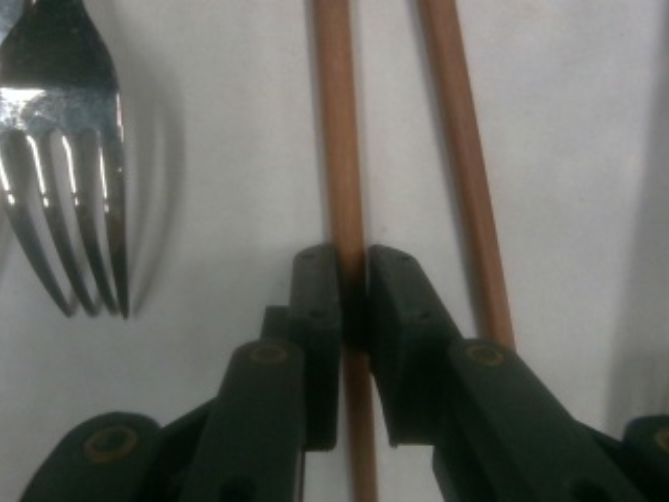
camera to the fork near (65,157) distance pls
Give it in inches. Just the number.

3.3

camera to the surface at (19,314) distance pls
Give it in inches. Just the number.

4.0

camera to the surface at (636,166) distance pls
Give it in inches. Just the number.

4.5

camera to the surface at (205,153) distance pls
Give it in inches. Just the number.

4.0

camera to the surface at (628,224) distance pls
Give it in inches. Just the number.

4.6

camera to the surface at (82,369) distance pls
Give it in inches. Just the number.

4.1

